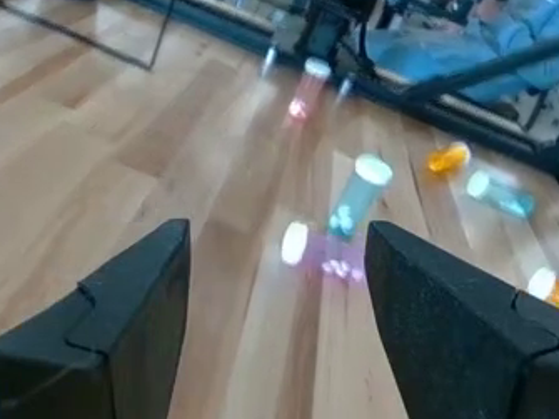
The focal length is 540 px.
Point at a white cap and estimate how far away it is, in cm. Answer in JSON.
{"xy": [374, 172], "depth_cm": 38.9}
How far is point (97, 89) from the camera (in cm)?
47.9
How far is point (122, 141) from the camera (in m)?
0.42
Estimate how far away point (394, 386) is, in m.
0.30
